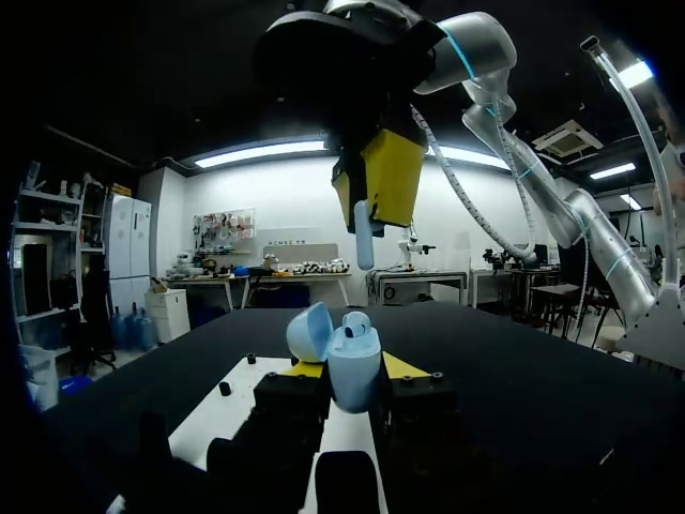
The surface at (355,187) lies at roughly 12 centimeters from the camera.
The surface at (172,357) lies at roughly 24 centimeters from the camera.
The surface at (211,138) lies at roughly 248 centimeters from the camera.
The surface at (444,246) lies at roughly 313 centimeters from the camera.
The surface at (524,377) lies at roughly 19 centimeters from the camera.
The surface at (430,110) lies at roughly 254 centimeters from the camera.
